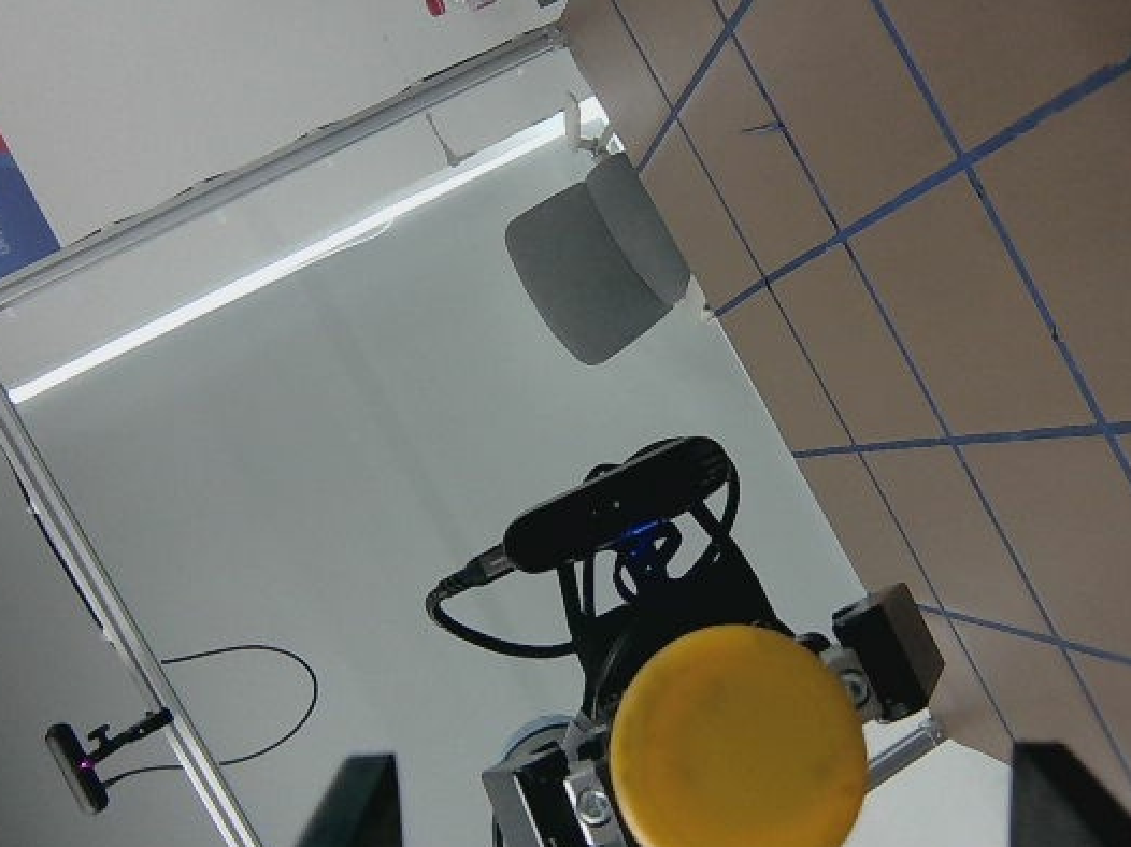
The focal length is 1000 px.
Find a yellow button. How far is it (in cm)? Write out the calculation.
Location: (738, 742)
Opposite edges: (611, 759), (865, 759)
Size in pixels = 865 − 611 = 254 px
Physical size ≈ 4.3 cm
Depth = focal length × physical size / size in pixels = 1000 × 4.3 / 254 = 16.9 cm
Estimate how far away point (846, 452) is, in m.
1.299
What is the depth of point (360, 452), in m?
2.481
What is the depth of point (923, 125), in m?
0.807
